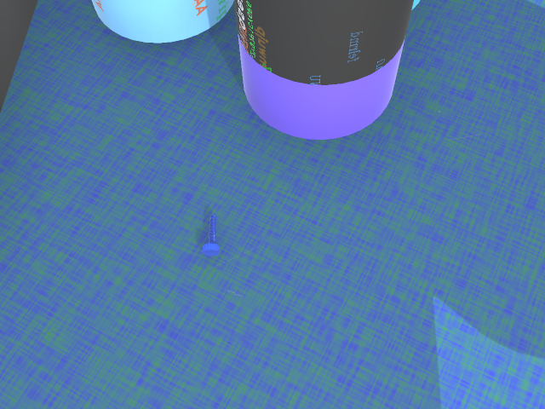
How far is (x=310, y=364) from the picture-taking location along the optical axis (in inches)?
9.25

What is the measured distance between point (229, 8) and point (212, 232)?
0.131m

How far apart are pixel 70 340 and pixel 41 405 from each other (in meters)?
0.026

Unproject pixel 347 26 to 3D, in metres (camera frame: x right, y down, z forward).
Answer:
(0.028, -0.066, 0.222)

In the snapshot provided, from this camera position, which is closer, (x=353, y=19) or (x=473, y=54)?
(x=353, y=19)

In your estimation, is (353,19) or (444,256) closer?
(353,19)

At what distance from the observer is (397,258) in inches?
10.04

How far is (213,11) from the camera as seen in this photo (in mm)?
307

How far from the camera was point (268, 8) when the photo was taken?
8.78 inches

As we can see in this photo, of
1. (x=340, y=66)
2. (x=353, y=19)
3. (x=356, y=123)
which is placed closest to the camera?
(x=353, y=19)

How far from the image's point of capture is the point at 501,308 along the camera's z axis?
0.799 ft

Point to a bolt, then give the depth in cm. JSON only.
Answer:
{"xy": [211, 245], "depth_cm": 25.2}

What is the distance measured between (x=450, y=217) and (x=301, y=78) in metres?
0.089

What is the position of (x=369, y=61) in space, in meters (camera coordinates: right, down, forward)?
(0.039, -0.058, 0.244)

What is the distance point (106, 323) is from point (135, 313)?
0.012m

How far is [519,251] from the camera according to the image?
0.255m

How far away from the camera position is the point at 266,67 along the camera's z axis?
253 millimetres

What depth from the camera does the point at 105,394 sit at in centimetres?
23.1
